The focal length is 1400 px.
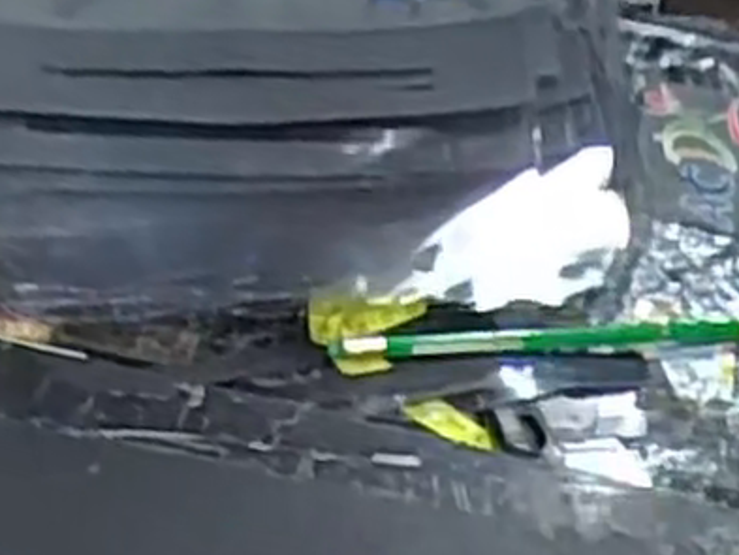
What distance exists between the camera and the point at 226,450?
43.2cm

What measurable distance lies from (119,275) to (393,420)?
0.116 m

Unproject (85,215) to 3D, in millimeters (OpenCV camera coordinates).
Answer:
(-104, -23, 512)

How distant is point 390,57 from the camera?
529 mm

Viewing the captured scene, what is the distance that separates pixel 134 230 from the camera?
0.509 metres

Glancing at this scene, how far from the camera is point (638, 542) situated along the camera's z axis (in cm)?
42.0

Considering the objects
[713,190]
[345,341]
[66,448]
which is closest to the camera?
[66,448]

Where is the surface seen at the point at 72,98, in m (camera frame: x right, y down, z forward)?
(-0.113, -0.068, 0.527)

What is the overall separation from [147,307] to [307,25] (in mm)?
130

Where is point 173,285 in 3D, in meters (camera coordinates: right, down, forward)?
(-0.070, 0.003, 0.500)

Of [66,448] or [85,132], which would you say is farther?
[85,132]

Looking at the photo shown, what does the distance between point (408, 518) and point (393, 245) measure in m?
0.120

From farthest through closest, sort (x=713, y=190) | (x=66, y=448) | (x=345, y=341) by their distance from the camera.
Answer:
(x=713, y=190), (x=345, y=341), (x=66, y=448)

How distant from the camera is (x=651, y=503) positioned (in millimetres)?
431

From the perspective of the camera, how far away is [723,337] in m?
0.518

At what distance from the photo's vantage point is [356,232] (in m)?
0.504

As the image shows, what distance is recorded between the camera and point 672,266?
541mm

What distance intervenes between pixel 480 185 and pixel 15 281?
17.1 centimetres

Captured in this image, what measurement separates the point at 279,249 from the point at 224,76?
0.078 m

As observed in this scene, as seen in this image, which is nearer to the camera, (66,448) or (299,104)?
(66,448)

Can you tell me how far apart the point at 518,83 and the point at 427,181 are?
1.98 inches

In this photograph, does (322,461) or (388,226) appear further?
(388,226)

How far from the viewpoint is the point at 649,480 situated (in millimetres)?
453
